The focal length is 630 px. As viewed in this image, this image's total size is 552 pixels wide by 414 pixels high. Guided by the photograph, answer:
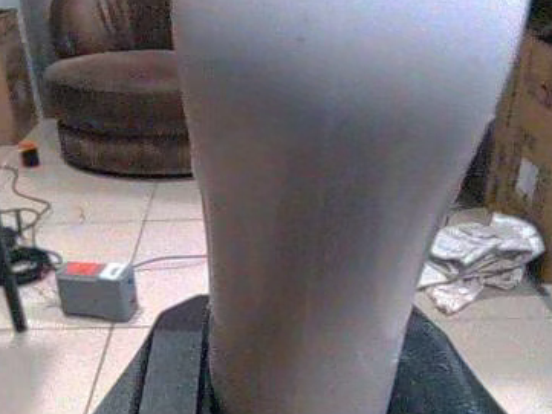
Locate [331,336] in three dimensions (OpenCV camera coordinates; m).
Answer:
(0.005, 0.012, 0.057)

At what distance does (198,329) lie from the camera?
2.82 inches

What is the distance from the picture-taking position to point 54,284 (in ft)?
4.443

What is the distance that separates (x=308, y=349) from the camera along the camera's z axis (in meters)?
0.057

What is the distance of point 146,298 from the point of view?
1.307m

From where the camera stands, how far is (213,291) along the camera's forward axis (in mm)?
62

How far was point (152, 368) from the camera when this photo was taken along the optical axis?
69 millimetres

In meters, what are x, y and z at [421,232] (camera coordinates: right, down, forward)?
(0.013, 0.002, 0.057)

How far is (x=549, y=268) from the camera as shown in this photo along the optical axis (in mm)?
1353

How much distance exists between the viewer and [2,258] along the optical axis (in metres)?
1.122

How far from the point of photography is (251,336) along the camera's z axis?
59 millimetres

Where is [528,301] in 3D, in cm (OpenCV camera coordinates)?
(51.5, 19.6, 130.2)
